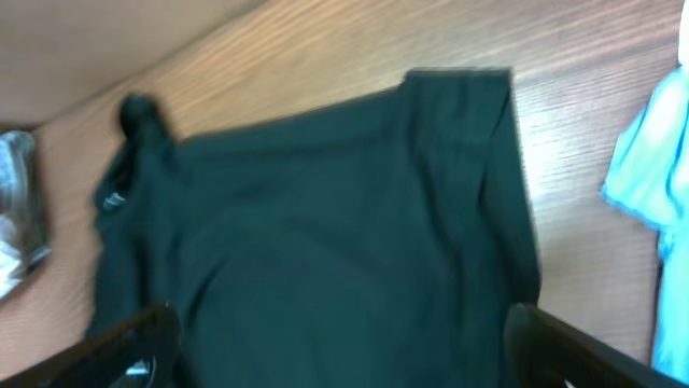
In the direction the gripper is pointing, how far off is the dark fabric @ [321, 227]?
About 8.2 in.
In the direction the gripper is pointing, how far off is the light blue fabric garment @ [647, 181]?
About 4.6 in.
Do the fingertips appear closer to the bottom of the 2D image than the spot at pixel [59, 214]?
Yes.
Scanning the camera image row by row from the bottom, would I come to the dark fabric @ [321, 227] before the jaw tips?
No.
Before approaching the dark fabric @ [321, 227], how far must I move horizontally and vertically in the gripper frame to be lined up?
Move 0.8 in left and 3.6 in down.
